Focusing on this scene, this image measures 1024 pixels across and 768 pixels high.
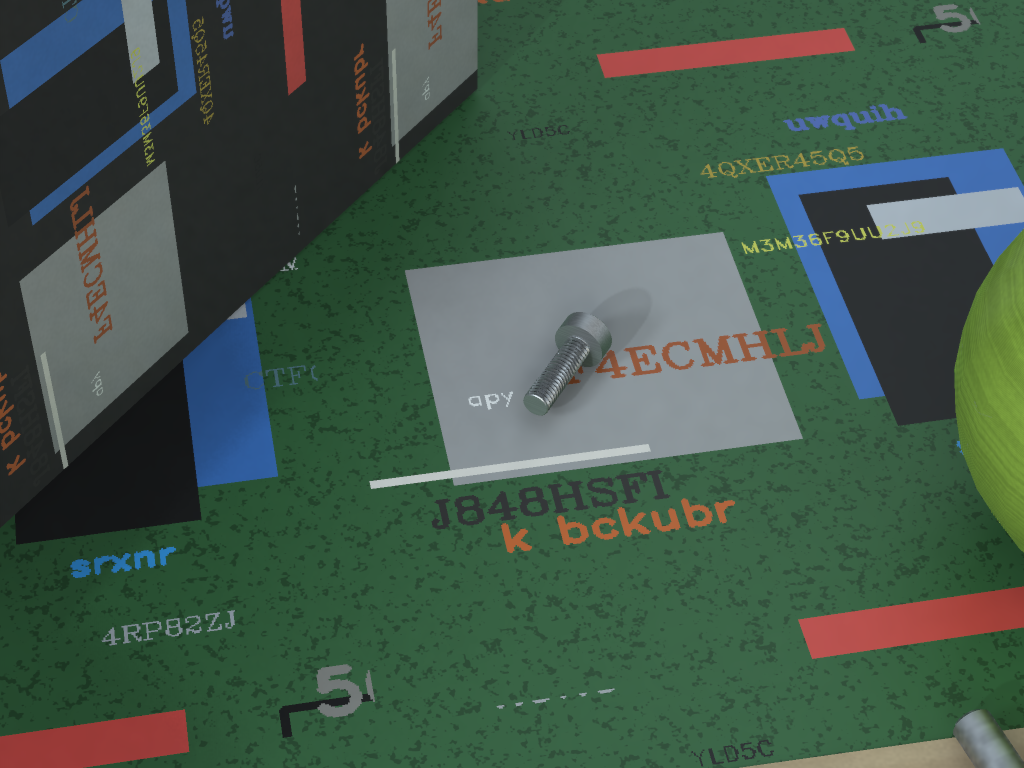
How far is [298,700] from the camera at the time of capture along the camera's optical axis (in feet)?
1.11

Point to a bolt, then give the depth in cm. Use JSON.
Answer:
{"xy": [573, 353], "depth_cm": 38.5}

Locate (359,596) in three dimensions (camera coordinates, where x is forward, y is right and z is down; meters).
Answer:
(0.355, -0.025, 0.035)

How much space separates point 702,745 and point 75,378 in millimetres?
121

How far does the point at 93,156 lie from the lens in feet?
1.13

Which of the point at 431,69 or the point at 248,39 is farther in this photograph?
the point at 431,69

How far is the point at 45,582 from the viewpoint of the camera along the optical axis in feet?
1.17

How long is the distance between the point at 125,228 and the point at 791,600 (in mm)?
125

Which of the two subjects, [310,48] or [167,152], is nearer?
[167,152]

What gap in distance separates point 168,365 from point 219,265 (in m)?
0.02

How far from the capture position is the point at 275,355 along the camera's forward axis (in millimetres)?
394

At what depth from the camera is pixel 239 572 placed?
14.09 inches

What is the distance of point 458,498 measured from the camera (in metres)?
0.37

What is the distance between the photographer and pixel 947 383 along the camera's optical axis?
0.39m

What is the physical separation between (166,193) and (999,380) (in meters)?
0.14

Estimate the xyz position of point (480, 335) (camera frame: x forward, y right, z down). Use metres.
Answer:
(0.398, -0.006, -0.009)

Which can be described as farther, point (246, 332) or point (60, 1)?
point (246, 332)

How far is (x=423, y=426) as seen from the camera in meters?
0.38
